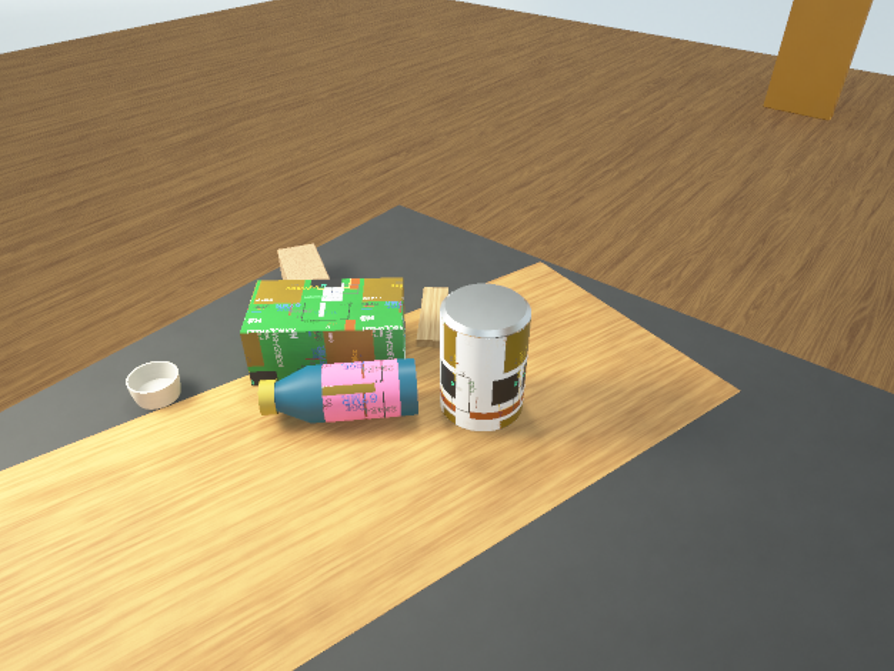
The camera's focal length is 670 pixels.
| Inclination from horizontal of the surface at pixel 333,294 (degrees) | 0 |
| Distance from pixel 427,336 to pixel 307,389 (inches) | 6.2 |
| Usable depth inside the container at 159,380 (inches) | 0.7 |
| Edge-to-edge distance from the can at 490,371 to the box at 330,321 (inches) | 1.6 |
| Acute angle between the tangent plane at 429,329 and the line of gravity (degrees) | 90 |
